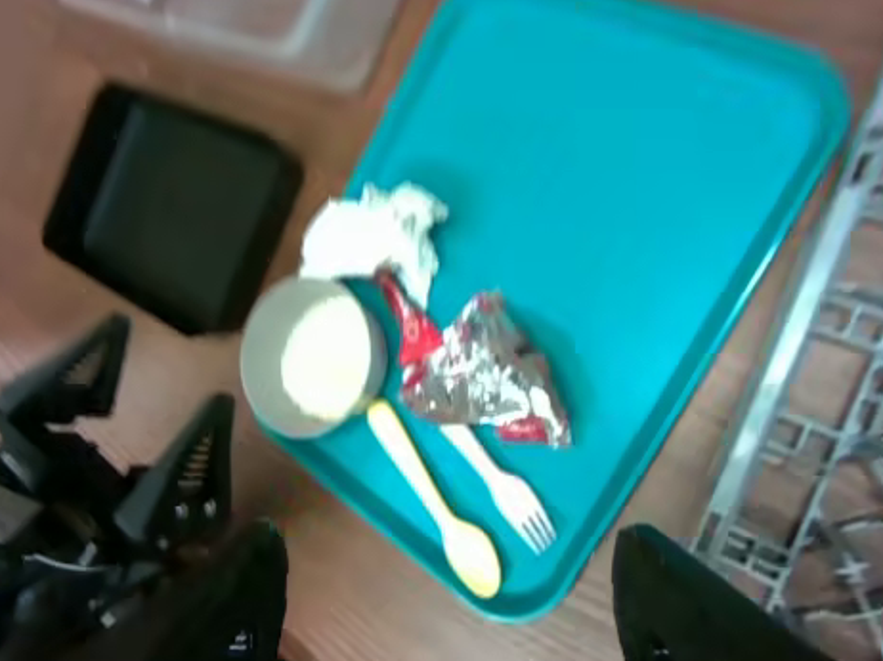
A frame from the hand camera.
<question>What's the horizontal offset of the spoon from the tool tip in this view? Use a full sentence.</question>
<answer>Taken left-right from the claw, the spoon is located 1.0 cm left.</answer>
<question>How much approach distance remains between the fingertips and the spoon? Use a full sentence.</question>
<answer>Projected onto the approach axis, the distance from the fingertips to the spoon comes to 27.9 cm.</answer>
